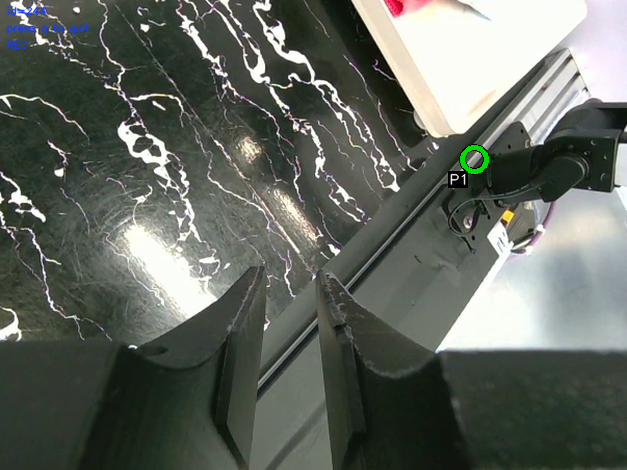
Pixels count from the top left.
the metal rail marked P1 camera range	501 millimeters
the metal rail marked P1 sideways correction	222 millimeters right
